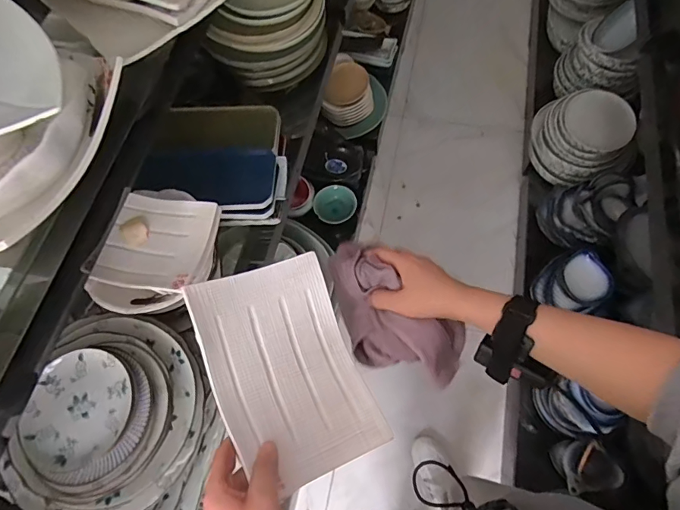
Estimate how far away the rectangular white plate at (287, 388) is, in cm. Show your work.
Endpoints: (242, 272), (329, 472)
True span ≈ 22.2 cm
Apparent span = √((329 - 242)² + (472 - 272)²) = 218 px
Focal length ≈ 430 px
Distance from the camera = focal length · true span / apparent span = 430 · 22.2 / 218 = 43.8 cm
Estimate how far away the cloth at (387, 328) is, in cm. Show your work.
Endpoints: (328, 261), (457, 371)
True span ≈ 19.0 cm
Apparent span = √((457 - 328)² + (371 - 261)²) = 170 px
Distance from the camera = focal length · true span / apparent span = 430 · 19.0 / 170 = 48.1 cm
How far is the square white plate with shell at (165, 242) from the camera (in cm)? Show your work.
Endpoints: (107, 237), (213, 250)
True span ≈ 15.5 cm
Apparent span = √((213 - 107)² + (250 - 237)²) = 107 px
Distance from the camera = focal length · true span / apparent span = 430 · 15.5 / 107 = 62.3 cm
